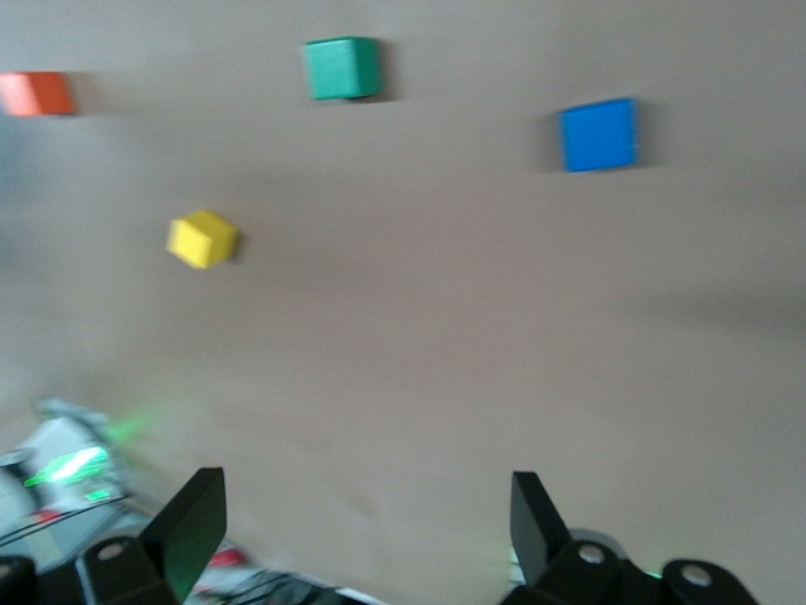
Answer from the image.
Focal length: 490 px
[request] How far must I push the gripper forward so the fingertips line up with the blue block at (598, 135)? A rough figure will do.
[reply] The blue block at (598, 135) is 24 cm ahead.
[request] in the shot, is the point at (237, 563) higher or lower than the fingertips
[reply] In the shot, the point at (237, 563) appears lower than the fingertips.
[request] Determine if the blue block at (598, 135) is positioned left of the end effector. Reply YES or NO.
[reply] NO
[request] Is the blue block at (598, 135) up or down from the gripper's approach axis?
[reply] It's up in the gripper's frame.
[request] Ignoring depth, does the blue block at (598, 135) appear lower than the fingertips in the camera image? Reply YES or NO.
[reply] NO.
